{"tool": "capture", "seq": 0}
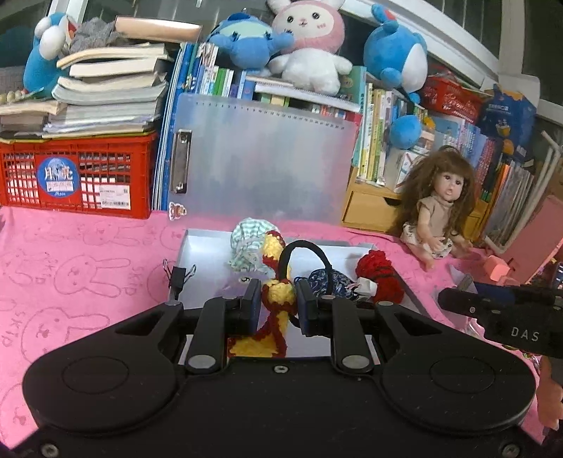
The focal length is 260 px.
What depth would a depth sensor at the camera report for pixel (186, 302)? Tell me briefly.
Pixel (186, 302) is at a depth of 0.263m.

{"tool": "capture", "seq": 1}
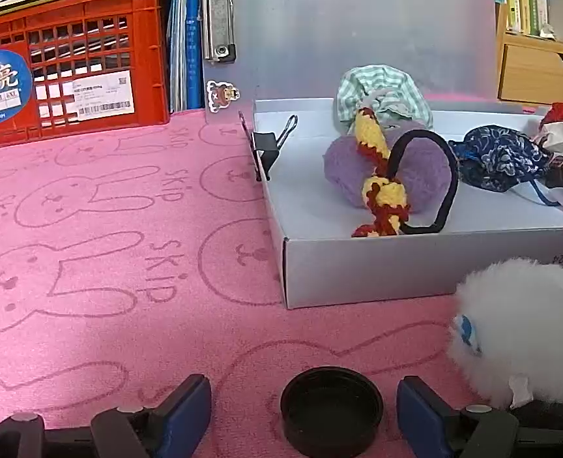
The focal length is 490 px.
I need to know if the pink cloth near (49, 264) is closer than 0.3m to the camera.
Yes

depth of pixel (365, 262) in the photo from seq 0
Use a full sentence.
Pixel (365, 262) in the photo from seq 0 has a depth from the camera of 0.359m.

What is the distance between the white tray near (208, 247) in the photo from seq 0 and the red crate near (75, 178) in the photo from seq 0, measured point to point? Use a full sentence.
distance from the white tray near (208, 247) in the photo from seq 0 to the red crate near (75, 178) in the photo from seq 0 is roughly 0.279m

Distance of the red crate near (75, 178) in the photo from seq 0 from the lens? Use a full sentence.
The red crate near (75, 178) in the photo from seq 0 is at a depth of 0.351m.

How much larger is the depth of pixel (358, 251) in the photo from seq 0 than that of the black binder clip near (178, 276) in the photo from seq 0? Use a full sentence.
Pixel (358, 251) in the photo from seq 0 is more remote from the camera than the black binder clip near (178, 276) in the photo from seq 0 by 0.160m.

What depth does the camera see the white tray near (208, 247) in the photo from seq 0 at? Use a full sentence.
The white tray near (208, 247) in the photo from seq 0 sits 0.355m from the camera.

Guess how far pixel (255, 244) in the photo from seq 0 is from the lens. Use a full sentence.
The distance from the camera to pixel (255, 244) in the photo from seq 0 is 0.325m.

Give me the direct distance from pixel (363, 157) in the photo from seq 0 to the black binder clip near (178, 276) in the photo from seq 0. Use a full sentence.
The straight-line distance between pixel (363, 157) in the photo from seq 0 and the black binder clip near (178, 276) in the photo from seq 0 is 0.465m.

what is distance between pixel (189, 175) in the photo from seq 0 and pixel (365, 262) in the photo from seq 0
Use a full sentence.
Measured in 3D, the distance from pixel (189, 175) in the photo from seq 0 to pixel (365, 262) in the photo from seq 0 is 0.298m.

